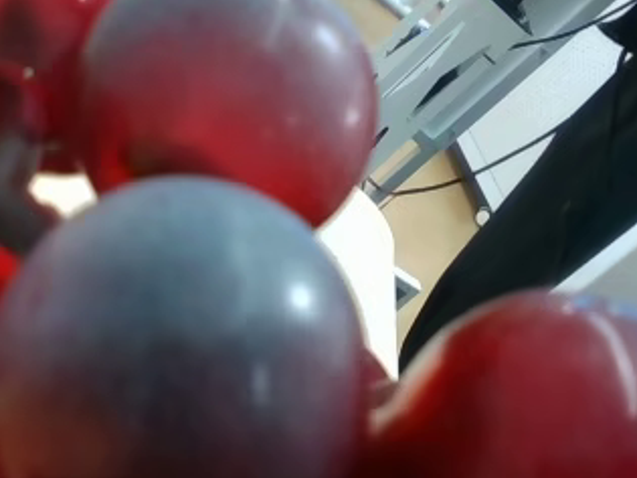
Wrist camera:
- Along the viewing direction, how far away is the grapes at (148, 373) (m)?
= 0.075
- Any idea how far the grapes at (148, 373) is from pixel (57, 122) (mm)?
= 38
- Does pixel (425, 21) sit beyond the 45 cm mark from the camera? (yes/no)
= Yes
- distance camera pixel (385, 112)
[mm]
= 1106
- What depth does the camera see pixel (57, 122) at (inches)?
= 4.2
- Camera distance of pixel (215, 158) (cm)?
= 9.6
